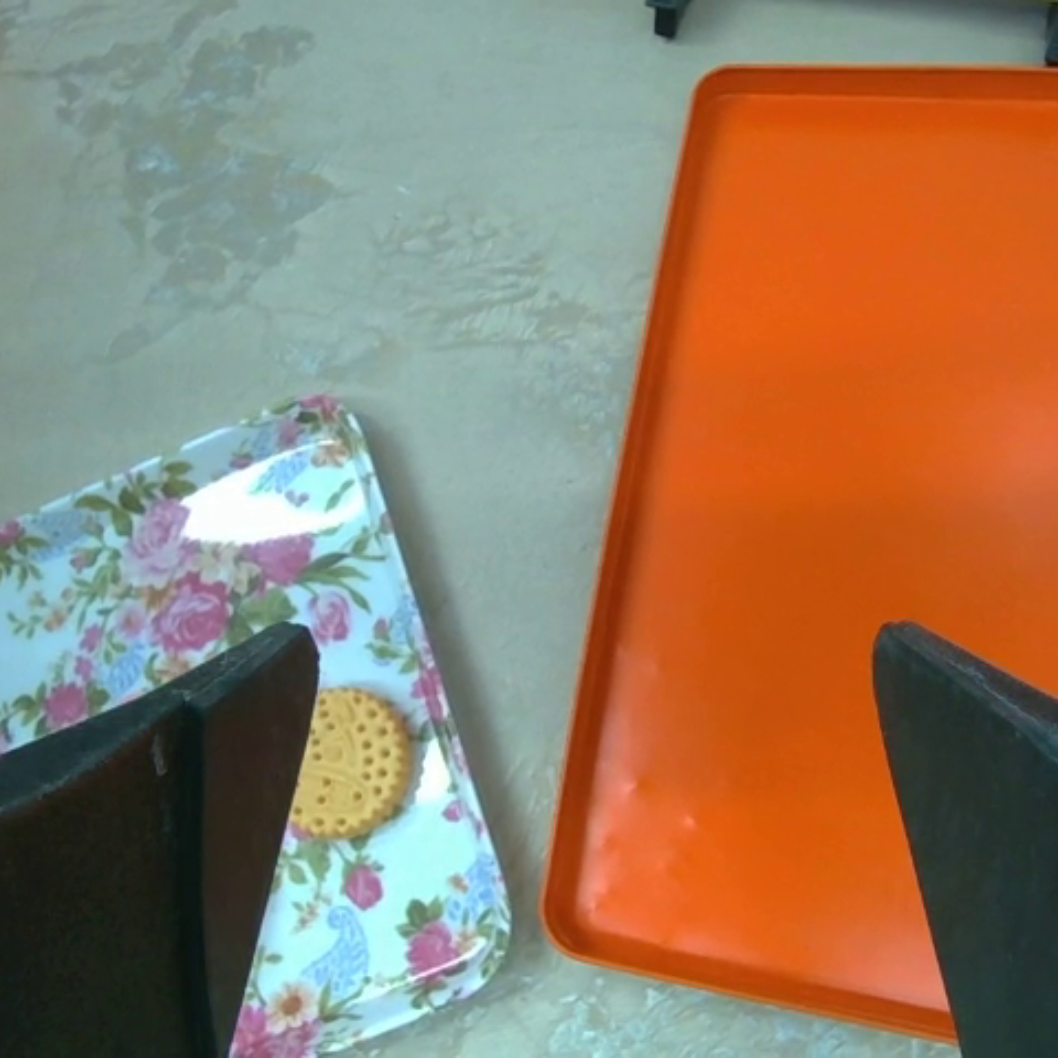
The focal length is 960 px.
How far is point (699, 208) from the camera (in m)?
0.359
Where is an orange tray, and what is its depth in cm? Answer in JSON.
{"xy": [957, 441], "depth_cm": 31.6}
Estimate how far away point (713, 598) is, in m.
0.315
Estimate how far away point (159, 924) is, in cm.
9.8
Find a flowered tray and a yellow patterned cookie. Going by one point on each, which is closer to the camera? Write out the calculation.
Flowered tray: at (80, 605), depth: about 35.2 cm
Yellow patterned cookie: at (353, 776), depth: about 30.3 cm
Compare the depths: 30.3 < 35.2
Closer: yellow patterned cookie
